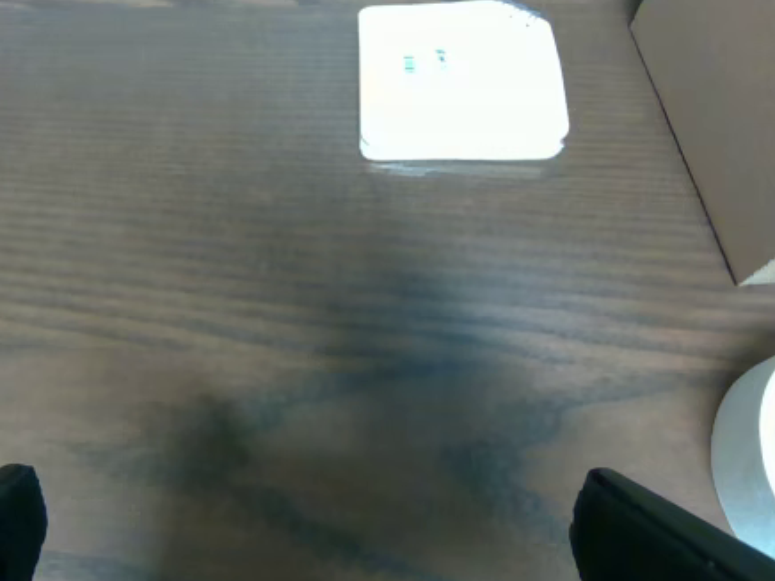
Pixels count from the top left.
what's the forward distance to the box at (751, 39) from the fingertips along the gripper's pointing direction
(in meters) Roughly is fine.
0.13 meters
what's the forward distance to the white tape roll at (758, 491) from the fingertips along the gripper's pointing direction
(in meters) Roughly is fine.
0.04 meters
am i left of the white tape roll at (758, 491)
Yes
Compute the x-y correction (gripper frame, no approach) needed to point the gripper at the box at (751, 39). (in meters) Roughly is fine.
Right: 0.15 meters, up: 0.07 meters
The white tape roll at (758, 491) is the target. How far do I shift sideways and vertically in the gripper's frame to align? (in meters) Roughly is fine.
Right: 0.12 meters, down: 0.04 meters
